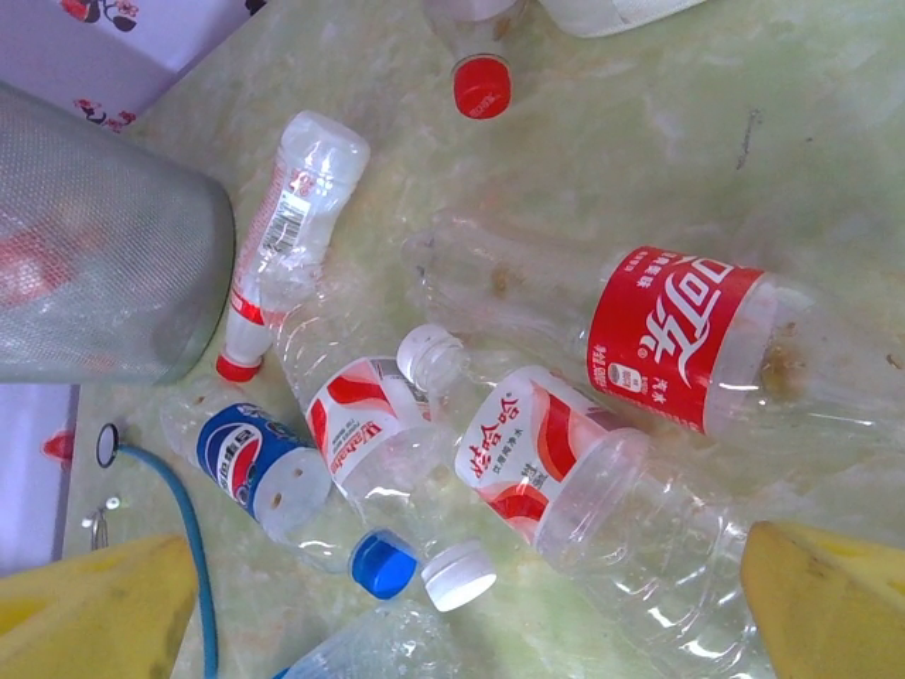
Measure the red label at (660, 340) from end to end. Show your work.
Physical size ≈ 5.6 cm
Endpoints: (637, 402), (692, 257)
Apparent size = √((692 - 637)² + (402 - 257)²) = 155 px
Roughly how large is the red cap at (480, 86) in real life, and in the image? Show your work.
Physical size ≈ 2.9 cm
Endpoints: (454, 86), (509, 86)
Apparent size = 509 - 454 = 55 px
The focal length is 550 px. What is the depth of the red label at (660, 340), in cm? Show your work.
Depth = focal length · physical size / apparent size = 550 · 5.6 / 155 = 19.9 cm
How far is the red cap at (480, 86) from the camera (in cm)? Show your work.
Depth = focal length · physical size / apparent size = 550 · 2.9 / 55 = 29.0 cm
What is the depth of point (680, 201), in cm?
25.1
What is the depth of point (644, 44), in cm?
27.4
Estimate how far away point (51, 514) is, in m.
0.699
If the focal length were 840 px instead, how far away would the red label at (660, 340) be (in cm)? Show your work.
Depth = focal length · physical size / apparent size = 840 · 5.6 / 155 = 30.3 cm
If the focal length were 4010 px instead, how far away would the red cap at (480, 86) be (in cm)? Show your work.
Depth = focal length · physical size / apparent size = 4010 · 2.9 / 55 = 211.4 cm
